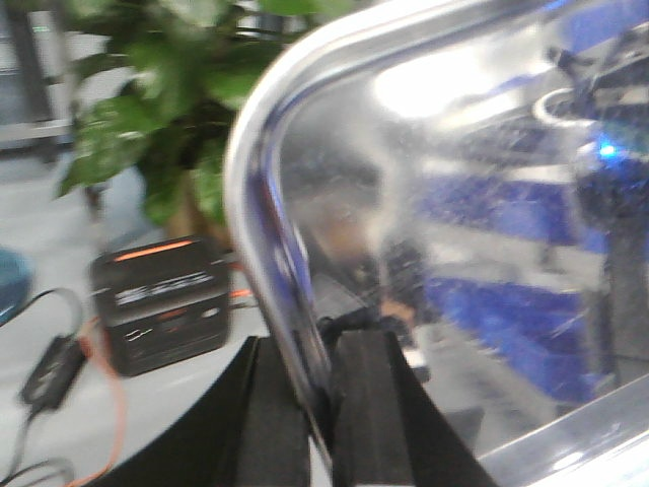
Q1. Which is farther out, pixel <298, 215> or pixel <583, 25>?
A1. pixel <583, 25>

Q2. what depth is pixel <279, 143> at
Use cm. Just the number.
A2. 10.7

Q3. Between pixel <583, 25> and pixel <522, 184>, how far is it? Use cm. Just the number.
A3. 4.5

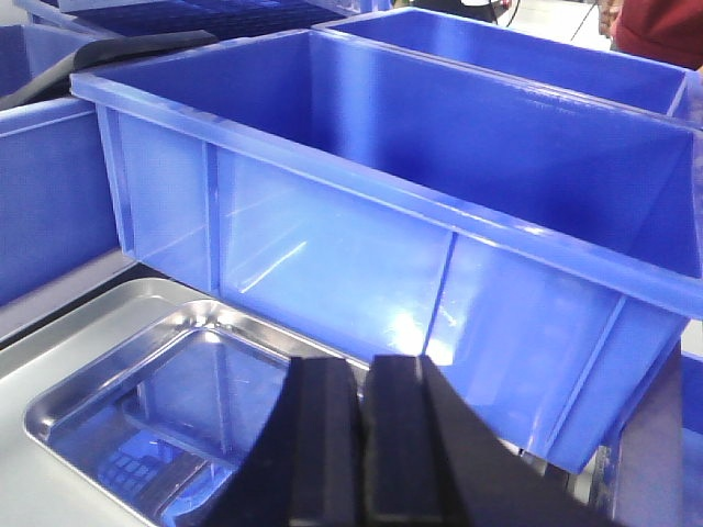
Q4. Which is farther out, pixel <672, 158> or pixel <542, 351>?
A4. pixel <672, 158>

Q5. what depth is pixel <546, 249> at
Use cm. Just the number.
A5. 29.9

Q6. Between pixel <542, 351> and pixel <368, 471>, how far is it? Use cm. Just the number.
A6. 28.9

